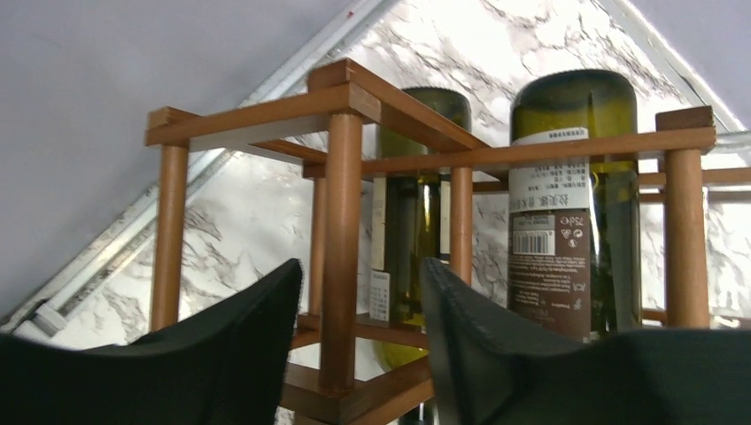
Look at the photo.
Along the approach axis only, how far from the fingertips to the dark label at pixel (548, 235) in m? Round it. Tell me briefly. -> That'd be 0.05 m.
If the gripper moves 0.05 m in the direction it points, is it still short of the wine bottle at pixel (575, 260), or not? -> No.
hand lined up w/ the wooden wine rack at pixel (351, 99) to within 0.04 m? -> No.
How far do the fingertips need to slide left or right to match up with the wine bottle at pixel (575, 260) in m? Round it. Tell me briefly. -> My estimate is 0.11 m right.
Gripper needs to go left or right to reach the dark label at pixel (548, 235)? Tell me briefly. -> Pretty sure it's right.
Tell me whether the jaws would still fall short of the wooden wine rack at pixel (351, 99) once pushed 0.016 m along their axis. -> Yes.
